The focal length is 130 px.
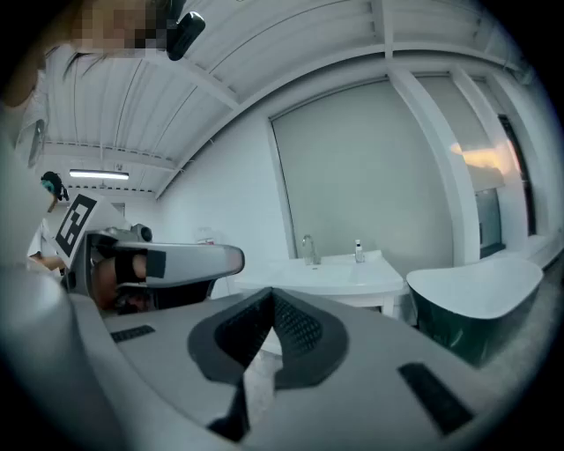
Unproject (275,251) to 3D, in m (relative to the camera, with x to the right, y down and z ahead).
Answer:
(-0.041, 0.257, 1.244)

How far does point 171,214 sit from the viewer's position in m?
2.492

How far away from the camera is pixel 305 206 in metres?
1.241

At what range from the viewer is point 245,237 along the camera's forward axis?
1.416m

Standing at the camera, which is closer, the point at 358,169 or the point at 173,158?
the point at 358,169

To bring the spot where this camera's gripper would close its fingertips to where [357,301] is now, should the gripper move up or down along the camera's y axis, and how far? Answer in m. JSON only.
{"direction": "down", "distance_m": 0.311}

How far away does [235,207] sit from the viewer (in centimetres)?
147.5

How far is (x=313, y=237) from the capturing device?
1211 millimetres

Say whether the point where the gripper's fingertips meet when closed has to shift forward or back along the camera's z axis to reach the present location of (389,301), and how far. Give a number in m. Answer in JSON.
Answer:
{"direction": "forward", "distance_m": 0.342}

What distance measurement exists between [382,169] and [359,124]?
1.620ft

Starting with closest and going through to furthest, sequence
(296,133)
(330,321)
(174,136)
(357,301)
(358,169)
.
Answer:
1. (330,321)
2. (357,301)
3. (358,169)
4. (296,133)
5. (174,136)

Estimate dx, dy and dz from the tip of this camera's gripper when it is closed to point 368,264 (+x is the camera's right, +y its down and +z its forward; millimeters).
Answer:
(581, 207, 639)

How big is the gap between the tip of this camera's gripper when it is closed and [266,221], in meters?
1.185

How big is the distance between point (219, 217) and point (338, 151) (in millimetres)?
1531

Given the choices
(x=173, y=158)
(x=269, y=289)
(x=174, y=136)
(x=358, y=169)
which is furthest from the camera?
(x=173, y=158)

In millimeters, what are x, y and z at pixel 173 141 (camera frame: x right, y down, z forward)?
(-1656, -1295, 1534)

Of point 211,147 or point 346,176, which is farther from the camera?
point 211,147

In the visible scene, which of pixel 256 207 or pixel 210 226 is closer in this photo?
pixel 256 207

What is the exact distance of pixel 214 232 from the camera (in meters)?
1.661

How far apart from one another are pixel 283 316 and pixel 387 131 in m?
1.528

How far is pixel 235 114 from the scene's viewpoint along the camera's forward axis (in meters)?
1.306

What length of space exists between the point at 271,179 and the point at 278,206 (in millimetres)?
279

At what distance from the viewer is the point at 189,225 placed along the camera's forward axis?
6.751 ft

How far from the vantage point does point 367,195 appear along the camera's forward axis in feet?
3.225

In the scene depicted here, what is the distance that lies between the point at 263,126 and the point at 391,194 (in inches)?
56.32

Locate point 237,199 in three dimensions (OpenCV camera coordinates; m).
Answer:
(-0.479, -0.284, 1.459)

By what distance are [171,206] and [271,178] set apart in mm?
2664
